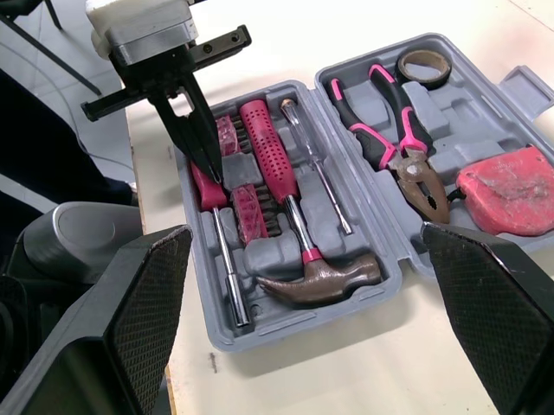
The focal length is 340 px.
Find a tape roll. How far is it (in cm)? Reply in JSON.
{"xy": [426, 67], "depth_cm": 28.6}
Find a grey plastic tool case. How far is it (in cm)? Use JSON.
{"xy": [476, 120], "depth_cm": 25.2}
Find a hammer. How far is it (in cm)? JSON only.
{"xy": [325, 284], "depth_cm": 20.7}
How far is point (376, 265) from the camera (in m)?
0.208
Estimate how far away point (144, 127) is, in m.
0.328
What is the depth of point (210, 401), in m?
0.199
